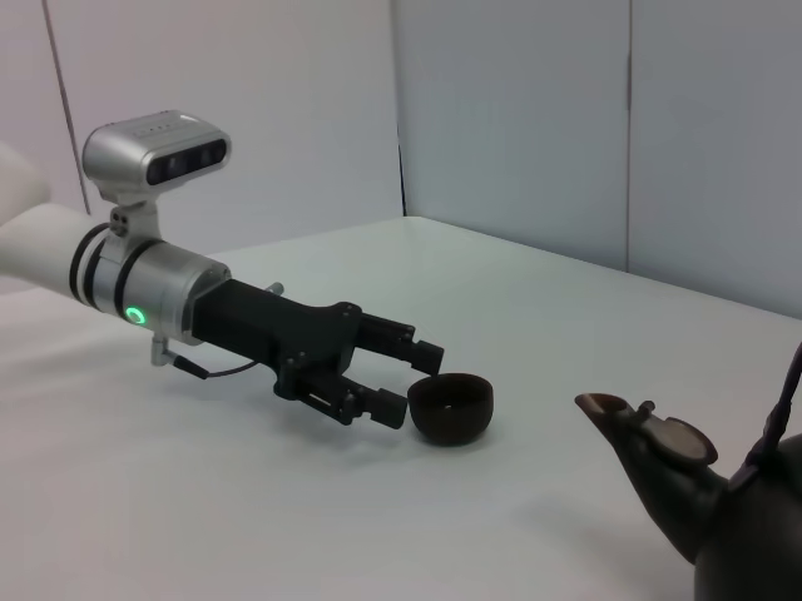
Q1. Looking at the teacup, how wide is it, in centimeters? Reply in plain English.
A1. I'd say 4.9 cm.

Q2. Estimate the true distance between the teacup near (451, 411) and the teapot near (739, 551). Report lengths in centimeters. Reply in plain English.
A2. About 23.1 cm, straight-line.

Q3. Determine whether the teacup or the teapot is closer to the camera. Reply in plain English.
A3. It looks like the teapot is nearer.

